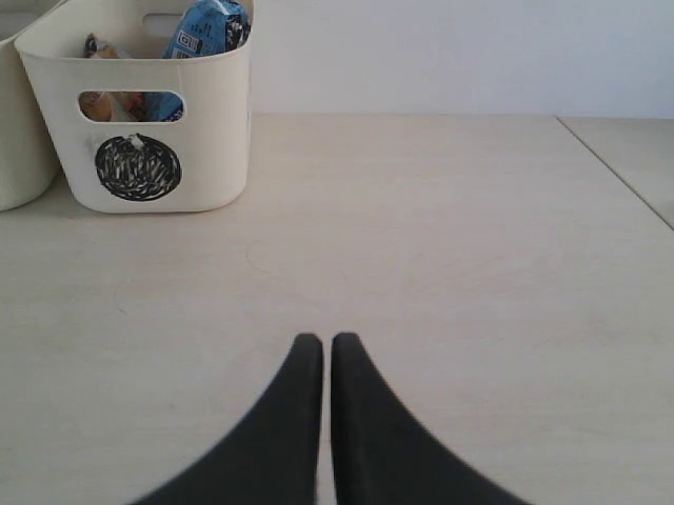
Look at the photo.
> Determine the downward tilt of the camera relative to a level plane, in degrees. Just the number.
38
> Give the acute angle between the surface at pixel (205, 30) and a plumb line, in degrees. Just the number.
14
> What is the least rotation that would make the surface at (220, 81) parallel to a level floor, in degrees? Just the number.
80
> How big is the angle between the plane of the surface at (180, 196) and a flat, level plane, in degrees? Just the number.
83
